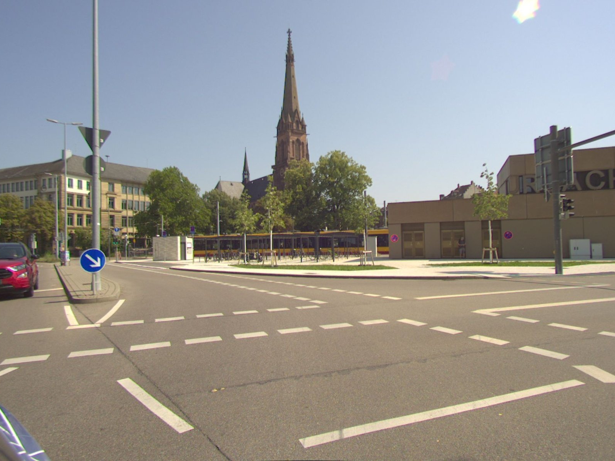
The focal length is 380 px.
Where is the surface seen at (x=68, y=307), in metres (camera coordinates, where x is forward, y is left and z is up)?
(8.71, 5.39, -1.68)

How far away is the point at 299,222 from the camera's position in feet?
260

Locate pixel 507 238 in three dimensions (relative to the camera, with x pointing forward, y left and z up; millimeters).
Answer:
(28345, -14838, -609)

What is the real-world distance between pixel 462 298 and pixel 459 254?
888 inches

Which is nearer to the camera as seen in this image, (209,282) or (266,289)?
(266,289)

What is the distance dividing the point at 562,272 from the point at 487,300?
9.96 m

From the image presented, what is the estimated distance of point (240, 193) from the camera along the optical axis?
101 feet

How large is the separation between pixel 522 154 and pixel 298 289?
24273 mm

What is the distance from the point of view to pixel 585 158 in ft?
87.4

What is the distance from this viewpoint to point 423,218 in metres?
30.5

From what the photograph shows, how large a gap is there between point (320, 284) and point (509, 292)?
18.4 ft

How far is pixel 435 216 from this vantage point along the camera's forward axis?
1188 inches

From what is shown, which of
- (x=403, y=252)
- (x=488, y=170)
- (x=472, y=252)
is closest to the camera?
(x=488, y=170)

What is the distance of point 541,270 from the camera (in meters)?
17.2

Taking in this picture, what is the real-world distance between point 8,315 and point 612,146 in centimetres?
3342

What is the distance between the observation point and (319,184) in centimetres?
7975

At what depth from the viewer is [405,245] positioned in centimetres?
3129

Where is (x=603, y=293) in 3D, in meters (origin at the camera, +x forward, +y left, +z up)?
(9.26, -7.17, -1.49)

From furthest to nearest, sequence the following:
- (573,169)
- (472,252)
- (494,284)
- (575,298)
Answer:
(472,252)
(573,169)
(494,284)
(575,298)

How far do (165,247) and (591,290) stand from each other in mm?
42677

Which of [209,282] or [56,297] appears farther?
[209,282]

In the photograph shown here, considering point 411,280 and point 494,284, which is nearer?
point 494,284

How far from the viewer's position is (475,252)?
29.1m
